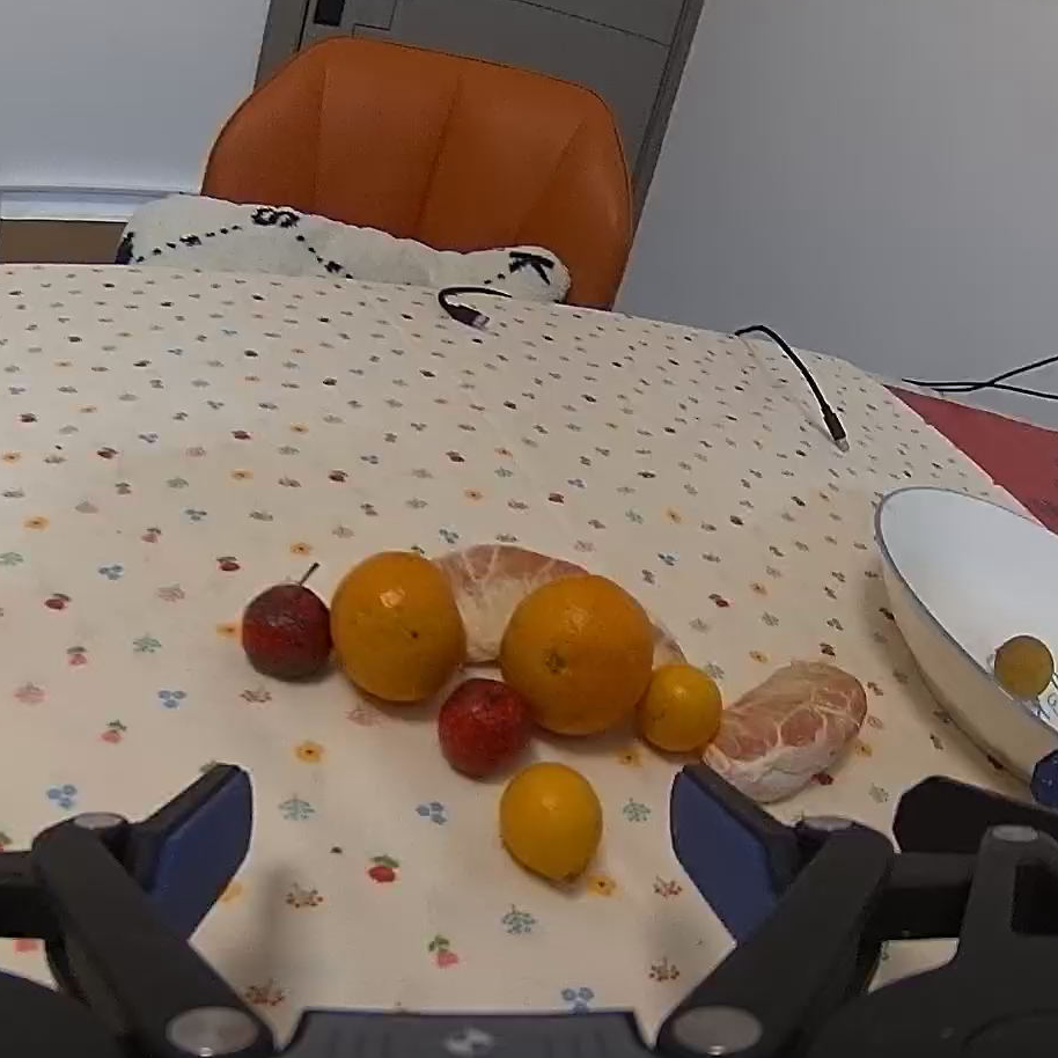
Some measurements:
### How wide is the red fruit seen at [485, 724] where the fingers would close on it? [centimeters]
2.2 centimeters.

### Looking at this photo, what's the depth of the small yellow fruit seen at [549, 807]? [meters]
0.191 meters.

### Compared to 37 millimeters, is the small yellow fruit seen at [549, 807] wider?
No.

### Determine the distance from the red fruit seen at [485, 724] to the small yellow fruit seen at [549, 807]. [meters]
0.030 meters.

